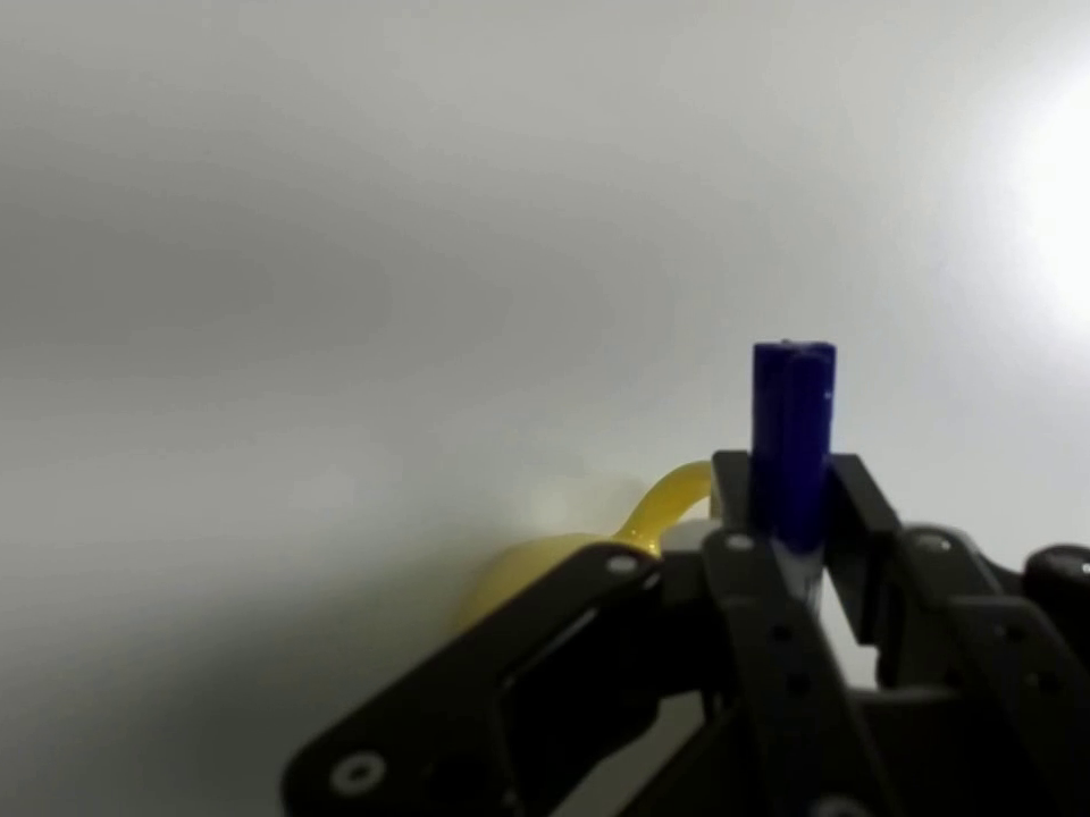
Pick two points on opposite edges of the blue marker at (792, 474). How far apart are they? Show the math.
Real size ≈ 1.4 cm
Edge pixels: (751, 473), (826, 475)
Size in the image = √((826 − 751)² + (475 − 473)²) = 75 px
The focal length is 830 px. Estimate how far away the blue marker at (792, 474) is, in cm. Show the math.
Distance from the camera = focal length × real size ÷ size in the image = 830 × 1.4 ÷ 75 = 15.5 cm
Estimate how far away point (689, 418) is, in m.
0.315
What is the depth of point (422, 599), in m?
0.273
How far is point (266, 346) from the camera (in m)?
0.245
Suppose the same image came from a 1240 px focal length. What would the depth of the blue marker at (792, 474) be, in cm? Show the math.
Distance from the camera = focal length × real size ÷ size in the image = 1240 × 1.4 ÷ 75 = 23.1 cm
